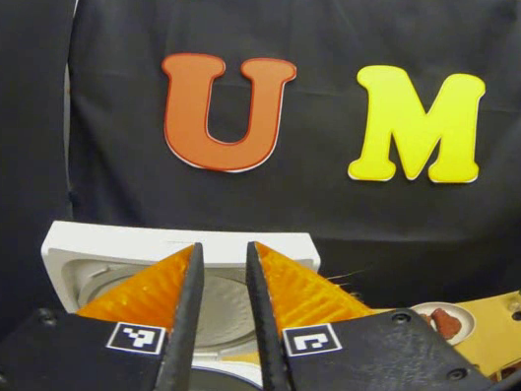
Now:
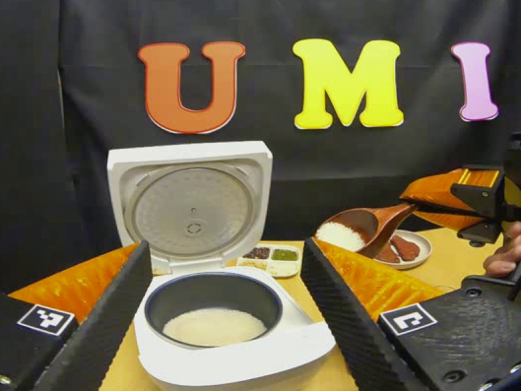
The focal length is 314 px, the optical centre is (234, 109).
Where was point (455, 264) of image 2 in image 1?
[494, 354]
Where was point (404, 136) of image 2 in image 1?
[475, 195]
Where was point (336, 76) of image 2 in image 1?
[407, 115]
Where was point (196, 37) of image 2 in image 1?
[236, 50]
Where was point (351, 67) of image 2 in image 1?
[426, 106]
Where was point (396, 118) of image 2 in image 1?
[470, 173]
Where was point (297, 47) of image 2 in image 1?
[363, 75]
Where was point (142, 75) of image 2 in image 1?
[164, 90]
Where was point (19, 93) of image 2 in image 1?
[13, 98]
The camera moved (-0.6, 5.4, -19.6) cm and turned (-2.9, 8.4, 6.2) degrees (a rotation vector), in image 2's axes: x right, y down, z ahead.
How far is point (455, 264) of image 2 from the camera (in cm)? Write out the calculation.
Match in image 1: (494, 354)
Lens distortion: too large to triangulate
Depth by eye ≈ 52.9 cm
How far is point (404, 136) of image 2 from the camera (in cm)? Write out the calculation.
Match in image 1: (475, 195)
Lens distortion: too large to triangulate
Depth by eye ≈ 85.3 cm
